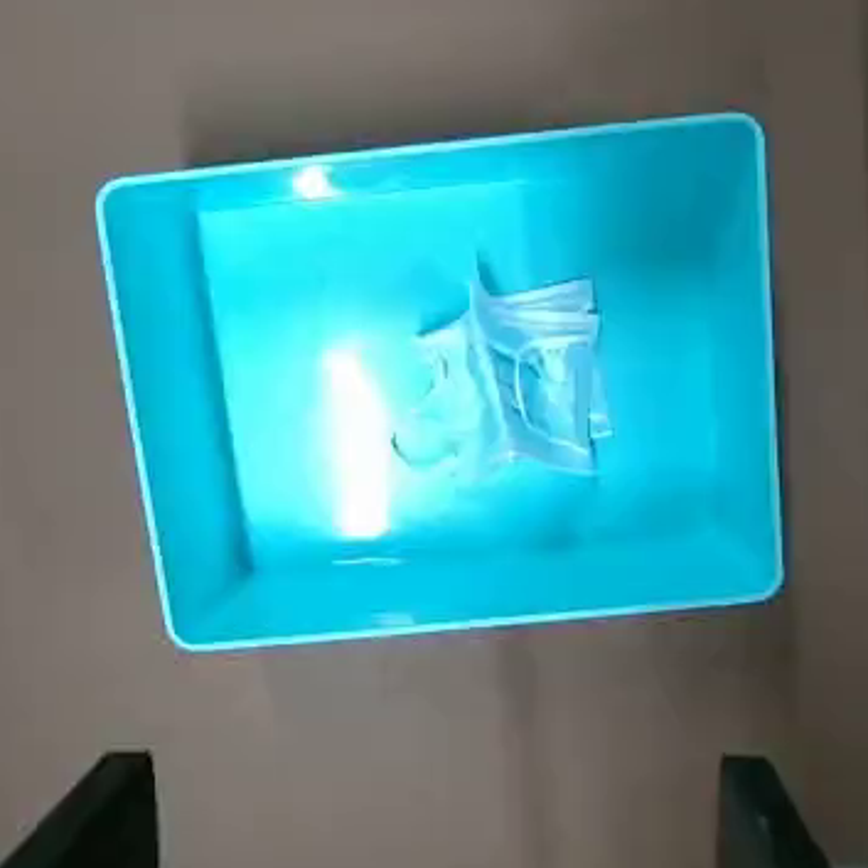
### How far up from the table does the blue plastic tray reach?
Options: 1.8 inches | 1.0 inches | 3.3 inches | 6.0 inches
3.3 inches

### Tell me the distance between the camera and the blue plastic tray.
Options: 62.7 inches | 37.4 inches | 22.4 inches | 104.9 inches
22.4 inches

